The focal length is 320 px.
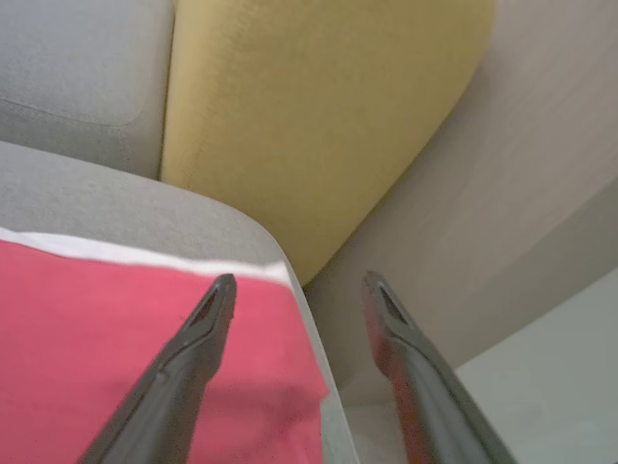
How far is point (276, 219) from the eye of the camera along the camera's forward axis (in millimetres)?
459

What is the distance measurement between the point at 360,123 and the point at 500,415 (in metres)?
0.548

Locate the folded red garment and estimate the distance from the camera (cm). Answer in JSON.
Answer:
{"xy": [42, 335], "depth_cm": 17.5}

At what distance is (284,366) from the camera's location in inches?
9.06

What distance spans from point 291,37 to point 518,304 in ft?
1.521

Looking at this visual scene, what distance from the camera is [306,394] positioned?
224 mm

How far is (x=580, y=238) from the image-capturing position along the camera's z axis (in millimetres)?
387

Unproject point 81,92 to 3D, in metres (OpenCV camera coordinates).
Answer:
(-0.285, -0.175, 0.391)

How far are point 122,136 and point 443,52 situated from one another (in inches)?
15.59

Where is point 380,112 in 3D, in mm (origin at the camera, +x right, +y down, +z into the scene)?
(85, -141, 393)

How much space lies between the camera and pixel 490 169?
40.7 cm

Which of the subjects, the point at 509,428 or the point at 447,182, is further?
the point at 509,428

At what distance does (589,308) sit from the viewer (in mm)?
489

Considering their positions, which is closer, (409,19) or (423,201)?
(409,19)

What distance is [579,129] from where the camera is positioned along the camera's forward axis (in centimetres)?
34.0

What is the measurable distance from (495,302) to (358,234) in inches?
9.18

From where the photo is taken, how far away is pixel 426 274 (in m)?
0.454

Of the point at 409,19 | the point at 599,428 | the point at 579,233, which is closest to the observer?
the point at 409,19
